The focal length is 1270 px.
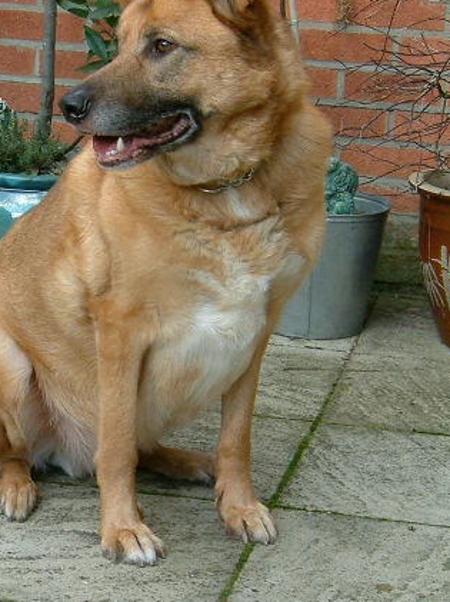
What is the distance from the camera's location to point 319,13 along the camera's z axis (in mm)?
5450

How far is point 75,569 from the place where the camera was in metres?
3.23

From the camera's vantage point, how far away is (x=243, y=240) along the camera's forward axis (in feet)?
10.6

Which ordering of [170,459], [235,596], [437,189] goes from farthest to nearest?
[437,189] > [170,459] > [235,596]

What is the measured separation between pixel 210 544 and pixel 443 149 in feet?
8.72

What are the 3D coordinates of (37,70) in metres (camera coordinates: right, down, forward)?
(-0.85, -1.04, 5.67)

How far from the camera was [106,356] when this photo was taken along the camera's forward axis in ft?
10.8

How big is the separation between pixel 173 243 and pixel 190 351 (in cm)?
29

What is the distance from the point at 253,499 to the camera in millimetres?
3556

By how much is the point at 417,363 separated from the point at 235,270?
1877 mm

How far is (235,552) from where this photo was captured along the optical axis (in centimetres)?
339

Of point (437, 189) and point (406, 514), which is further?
point (437, 189)

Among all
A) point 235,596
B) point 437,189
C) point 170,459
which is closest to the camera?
point 235,596

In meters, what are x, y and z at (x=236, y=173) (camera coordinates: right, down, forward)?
(0.03, -0.32, 3.22)

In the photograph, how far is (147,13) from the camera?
3.11 meters

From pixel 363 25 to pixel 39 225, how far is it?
2.30 m

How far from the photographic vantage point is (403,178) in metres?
5.62

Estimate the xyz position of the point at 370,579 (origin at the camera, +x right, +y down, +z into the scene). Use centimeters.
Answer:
(37, 70, 325)

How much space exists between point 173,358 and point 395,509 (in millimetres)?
849

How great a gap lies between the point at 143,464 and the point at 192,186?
103 cm

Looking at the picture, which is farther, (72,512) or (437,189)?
(437,189)

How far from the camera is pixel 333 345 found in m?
5.10
